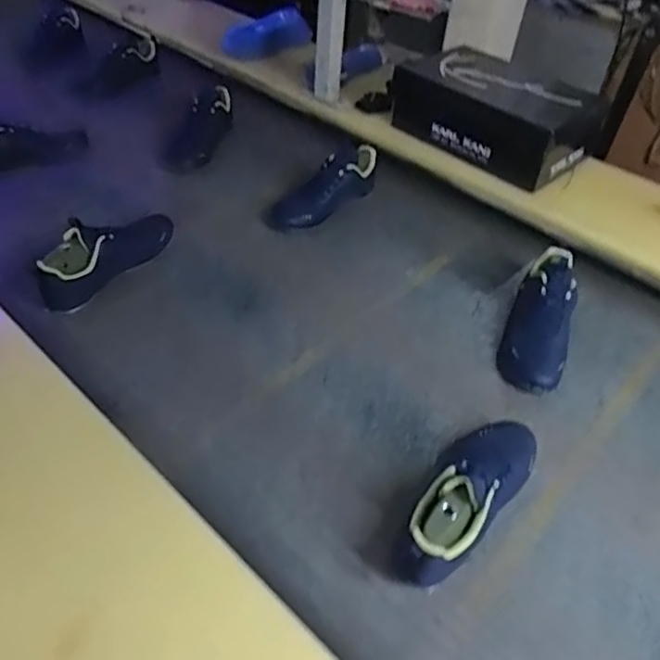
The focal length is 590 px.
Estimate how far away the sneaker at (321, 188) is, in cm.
105.8
